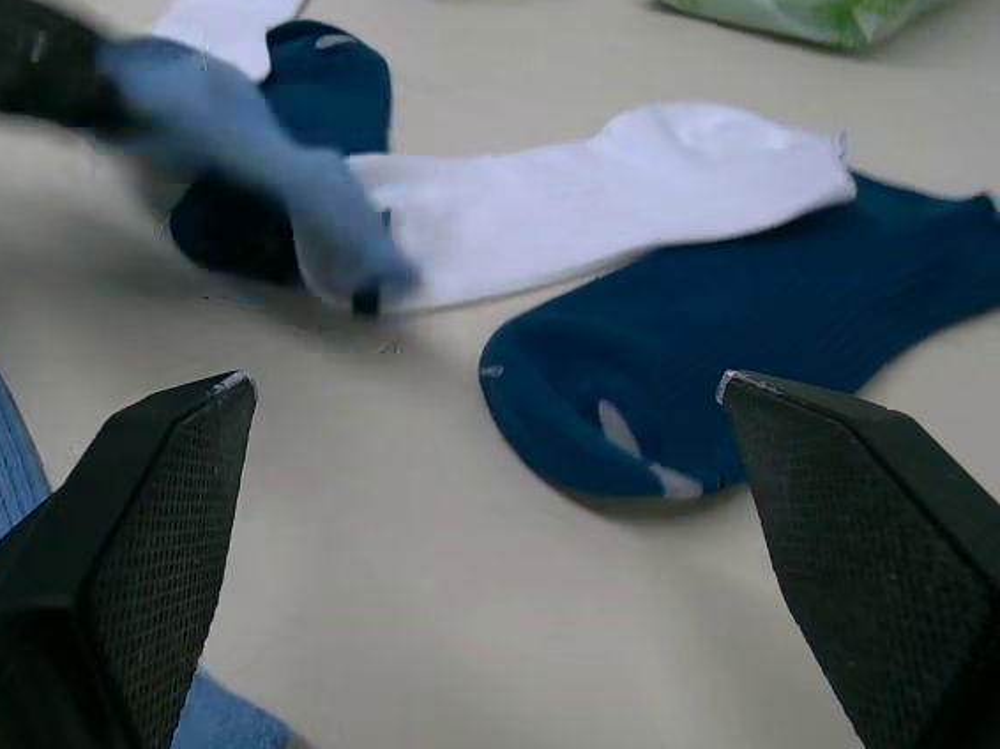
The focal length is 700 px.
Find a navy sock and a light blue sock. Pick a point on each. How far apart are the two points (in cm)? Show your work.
Navy sock: pixel (325, 87), depth ≈ 32.9 cm
Light blue sock: pixel (209, 121), depth ≈ 17.8 cm
Gap across the image ≈ 6.1 cm
Depth gap = 32.9 - 17.8 = 15.1 cm
Distance = √(gap across the image² + depth gap²) = √(6.1² + 15.1²) = 16.3 cm
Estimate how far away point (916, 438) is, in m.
0.072
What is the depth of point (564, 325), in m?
0.205
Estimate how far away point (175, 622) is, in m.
0.072
